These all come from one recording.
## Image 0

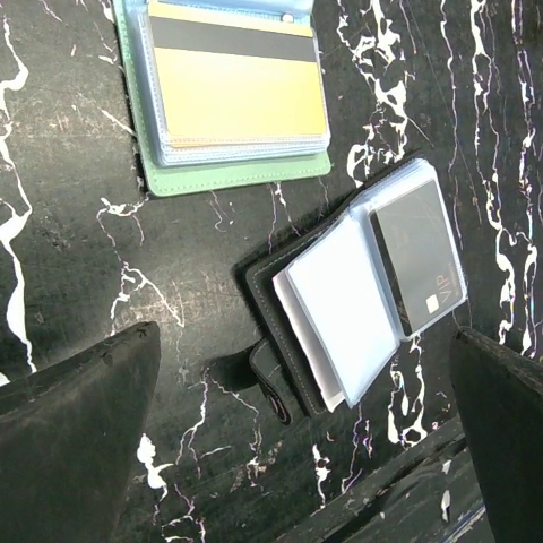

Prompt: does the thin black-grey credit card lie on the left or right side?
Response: right

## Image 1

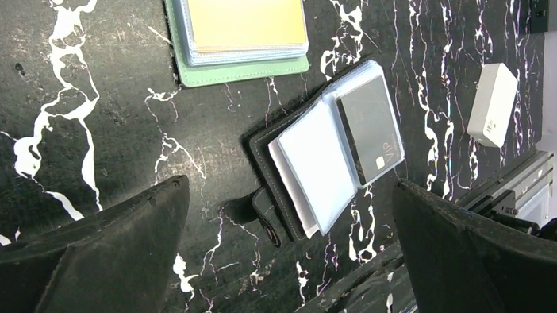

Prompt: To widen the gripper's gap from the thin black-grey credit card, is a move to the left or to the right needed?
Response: left

